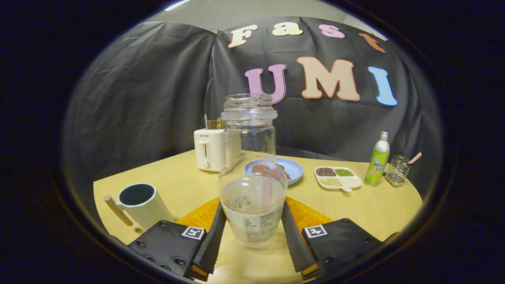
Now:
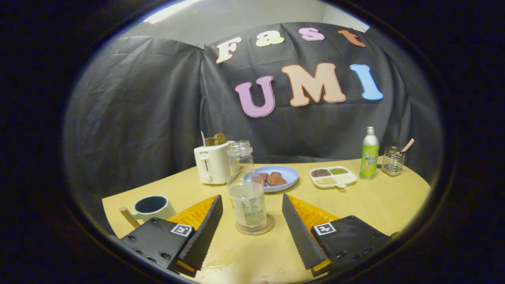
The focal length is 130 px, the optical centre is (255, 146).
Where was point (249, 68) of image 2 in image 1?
[262, 55]
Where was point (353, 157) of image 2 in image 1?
[360, 160]
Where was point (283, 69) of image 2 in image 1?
[298, 59]
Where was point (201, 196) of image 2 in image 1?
[195, 184]
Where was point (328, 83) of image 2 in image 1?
[343, 79]
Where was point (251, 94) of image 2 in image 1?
[262, 80]
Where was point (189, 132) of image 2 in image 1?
[192, 113]
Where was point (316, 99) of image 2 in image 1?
[329, 94]
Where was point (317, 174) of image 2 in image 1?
[322, 172]
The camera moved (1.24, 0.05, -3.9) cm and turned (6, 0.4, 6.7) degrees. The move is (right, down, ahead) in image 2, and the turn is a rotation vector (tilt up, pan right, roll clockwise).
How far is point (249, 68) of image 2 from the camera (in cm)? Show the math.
Same point in image 1: (262, 55)
Lens distortion: too large to triangulate
Depth by eye ≈ 81.9 cm
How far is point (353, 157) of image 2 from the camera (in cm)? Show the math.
Same point in image 1: (360, 160)
Lens distortion: too large to triangulate
Depth by eye ≈ 63.1 cm
